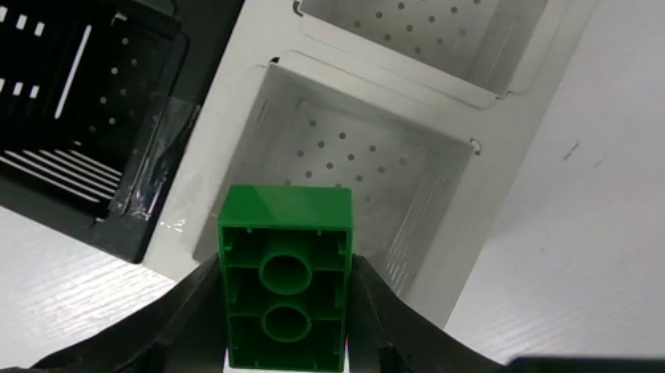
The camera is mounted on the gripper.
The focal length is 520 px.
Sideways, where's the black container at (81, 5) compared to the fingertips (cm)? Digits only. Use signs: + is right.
-10.3

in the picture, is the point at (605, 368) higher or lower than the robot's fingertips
lower

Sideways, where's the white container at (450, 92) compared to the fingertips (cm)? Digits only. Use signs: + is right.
+5.2

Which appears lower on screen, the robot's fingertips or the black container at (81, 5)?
the robot's fingertips

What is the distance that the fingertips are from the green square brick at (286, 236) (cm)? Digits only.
2.2

